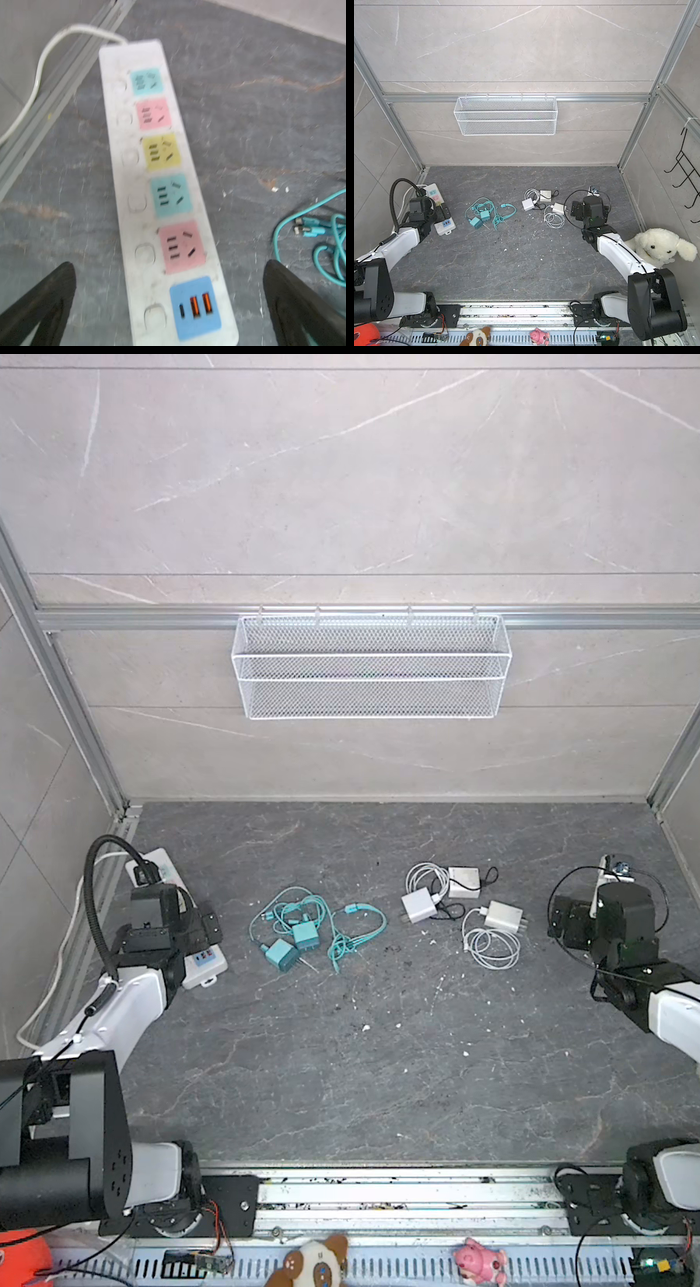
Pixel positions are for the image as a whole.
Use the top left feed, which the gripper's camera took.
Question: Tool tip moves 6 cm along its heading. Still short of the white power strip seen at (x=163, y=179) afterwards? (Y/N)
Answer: Y

